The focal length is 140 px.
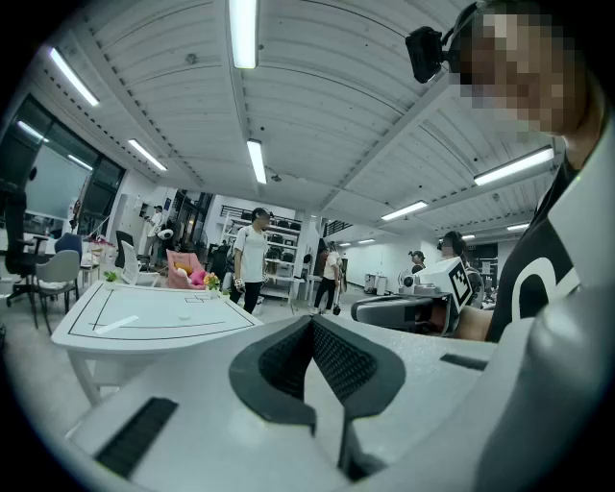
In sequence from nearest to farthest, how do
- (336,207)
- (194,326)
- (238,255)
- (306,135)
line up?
1. (194,326)
2. (238,255)
3. (306,135)
4. (336,207)

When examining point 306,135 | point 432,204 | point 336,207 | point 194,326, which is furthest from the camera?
point 336,207

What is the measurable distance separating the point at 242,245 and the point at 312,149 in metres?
1.915

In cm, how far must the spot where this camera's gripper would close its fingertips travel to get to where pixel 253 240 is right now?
171.8

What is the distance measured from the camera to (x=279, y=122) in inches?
66.54

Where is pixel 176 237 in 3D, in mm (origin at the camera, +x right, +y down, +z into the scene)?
(-5616, -326, 4889)

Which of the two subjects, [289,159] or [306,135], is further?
[289,159]

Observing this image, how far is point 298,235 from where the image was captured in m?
4.244

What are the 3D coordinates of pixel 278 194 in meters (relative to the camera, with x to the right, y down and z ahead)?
(-0.929, -1.525, 4.161)

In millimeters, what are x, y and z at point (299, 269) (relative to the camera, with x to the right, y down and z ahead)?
(-283, 683, 4081)

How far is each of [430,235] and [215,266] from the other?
662.1cm

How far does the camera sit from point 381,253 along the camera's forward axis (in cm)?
567.7

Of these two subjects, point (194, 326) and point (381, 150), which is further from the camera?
point (381, 150)

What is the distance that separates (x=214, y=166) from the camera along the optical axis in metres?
2.947

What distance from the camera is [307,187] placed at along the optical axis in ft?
11.535

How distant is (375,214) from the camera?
431.3 cm

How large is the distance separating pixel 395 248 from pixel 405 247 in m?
0.408

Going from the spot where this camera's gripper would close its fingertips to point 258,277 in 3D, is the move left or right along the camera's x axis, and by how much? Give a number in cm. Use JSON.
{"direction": "left", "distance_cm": 65.3}

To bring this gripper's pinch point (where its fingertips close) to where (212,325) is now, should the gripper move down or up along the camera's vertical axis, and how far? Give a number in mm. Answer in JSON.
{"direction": "down", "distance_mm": 293}

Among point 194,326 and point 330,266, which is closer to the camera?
point 194,326

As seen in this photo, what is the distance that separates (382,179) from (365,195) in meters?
0.769

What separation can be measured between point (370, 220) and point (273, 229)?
3.309 m

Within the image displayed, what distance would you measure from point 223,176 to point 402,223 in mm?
5668

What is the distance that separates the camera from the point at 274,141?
2097mm

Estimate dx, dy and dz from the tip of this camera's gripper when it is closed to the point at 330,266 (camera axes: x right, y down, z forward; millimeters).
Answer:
(468, 432, 3182)

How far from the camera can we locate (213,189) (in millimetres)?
3883

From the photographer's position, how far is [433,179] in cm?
207.7
